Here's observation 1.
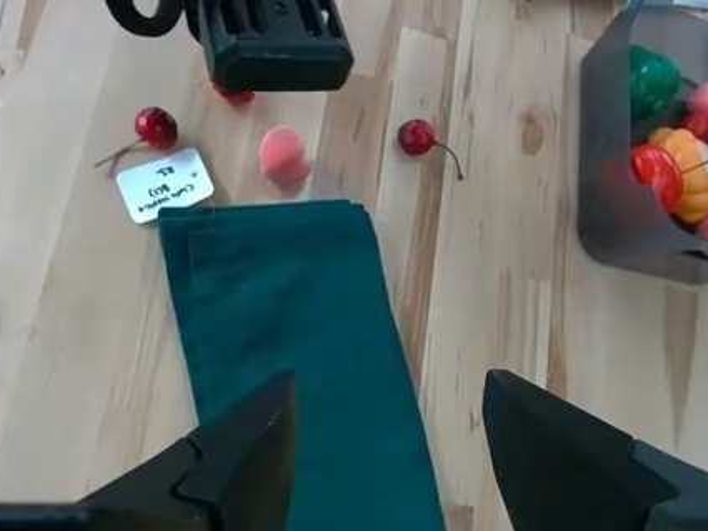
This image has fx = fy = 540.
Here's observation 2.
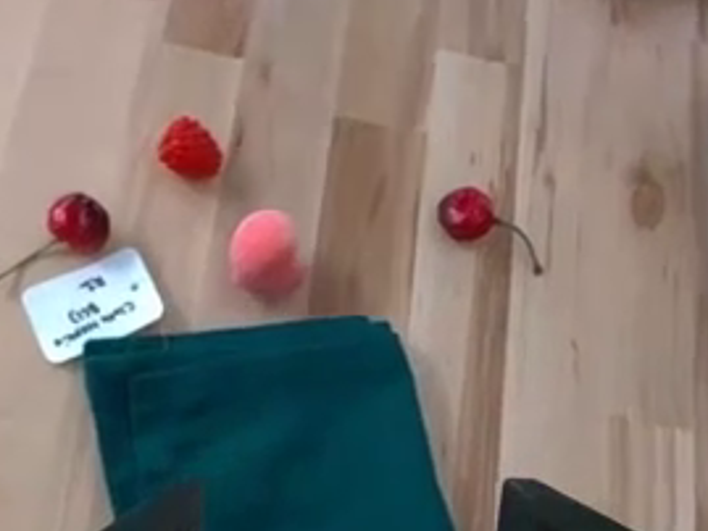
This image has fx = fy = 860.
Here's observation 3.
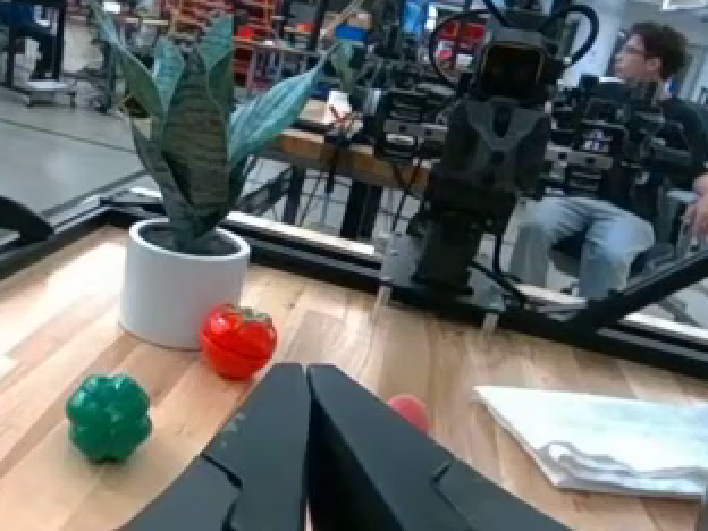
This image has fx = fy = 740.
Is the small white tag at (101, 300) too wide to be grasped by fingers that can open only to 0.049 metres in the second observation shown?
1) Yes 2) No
2
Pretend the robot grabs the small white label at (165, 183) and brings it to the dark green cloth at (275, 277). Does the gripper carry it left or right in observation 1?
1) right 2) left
1
